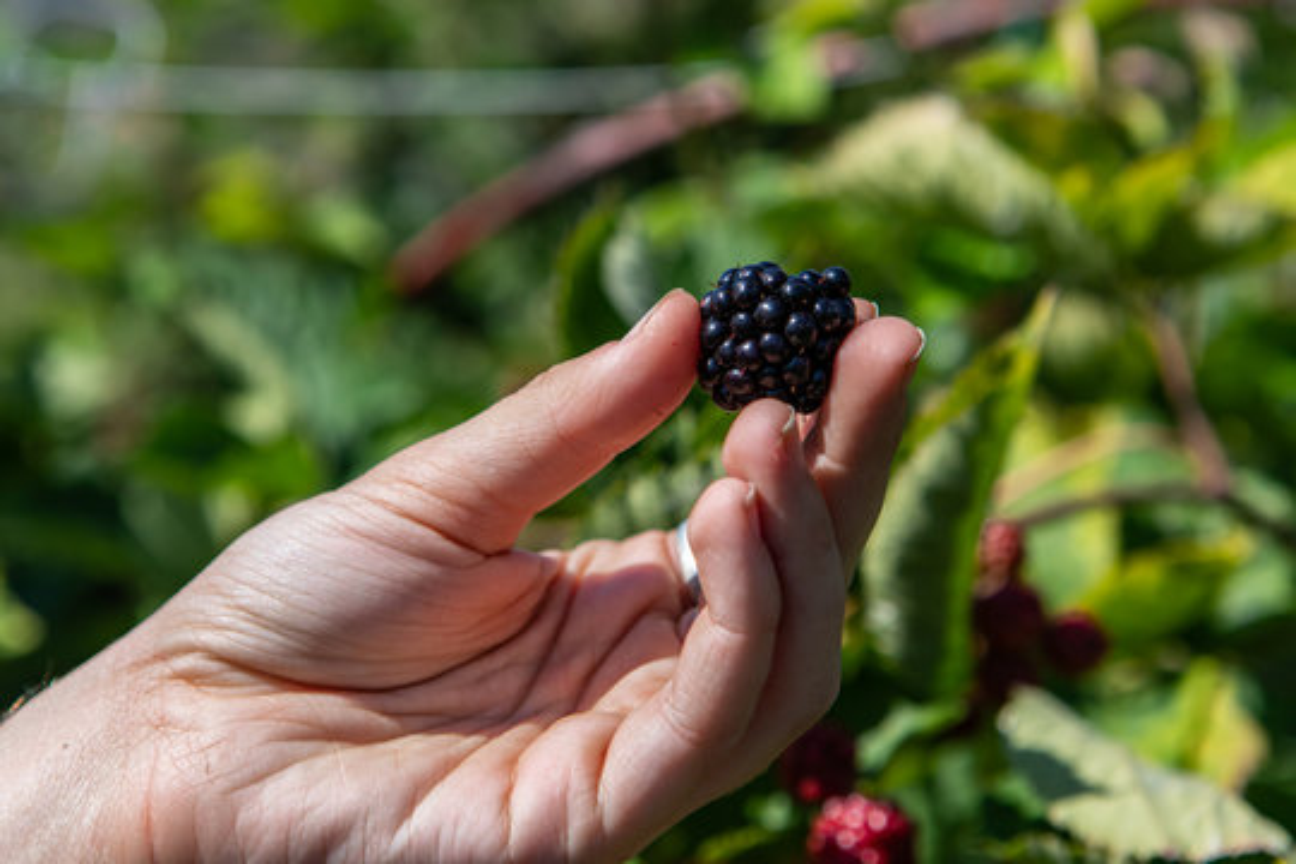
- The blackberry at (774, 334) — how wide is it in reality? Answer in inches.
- 0.9 in
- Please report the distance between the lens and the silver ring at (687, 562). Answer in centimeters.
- 27.3 cm
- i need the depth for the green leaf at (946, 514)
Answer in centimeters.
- 26.8 cm
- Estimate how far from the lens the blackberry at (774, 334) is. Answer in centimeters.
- 23.4 cm
